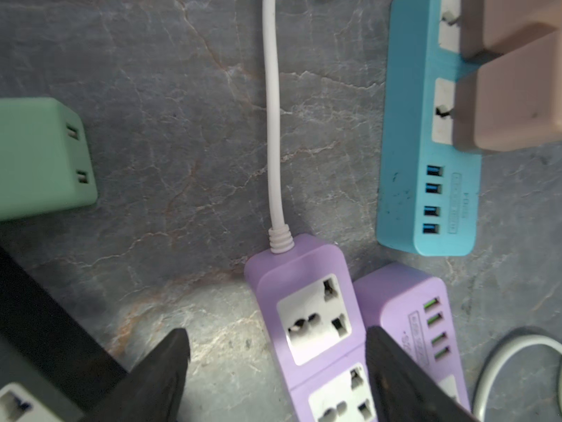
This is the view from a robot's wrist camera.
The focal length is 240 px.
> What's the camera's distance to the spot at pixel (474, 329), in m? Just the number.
0.202
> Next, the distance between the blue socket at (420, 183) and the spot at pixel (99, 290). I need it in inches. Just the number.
7.0
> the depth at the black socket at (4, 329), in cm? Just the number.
8.4
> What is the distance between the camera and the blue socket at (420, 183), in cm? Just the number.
13.6
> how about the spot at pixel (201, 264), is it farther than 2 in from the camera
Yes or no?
Yes
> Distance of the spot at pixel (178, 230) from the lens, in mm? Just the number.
126
